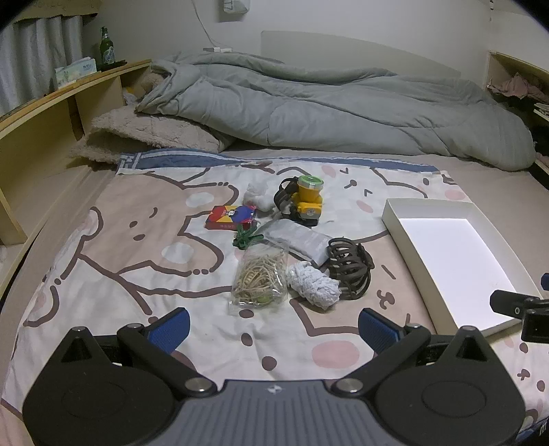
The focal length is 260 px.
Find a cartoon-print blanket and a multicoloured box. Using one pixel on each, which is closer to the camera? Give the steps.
Cartoon-print blanket: pixel (143, 256), depth ~ 41.4 cm
Multicoloured box: pixel (223, 217), depth ~ 49.3 cm
Compare the depths: 41.4 < 49.3
Answer: cartoon-print blanket
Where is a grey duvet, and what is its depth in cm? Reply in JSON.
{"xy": [256, 100], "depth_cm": 72.3}
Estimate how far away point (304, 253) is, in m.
0.42
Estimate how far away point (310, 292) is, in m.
0.35
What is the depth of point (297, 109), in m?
0.74
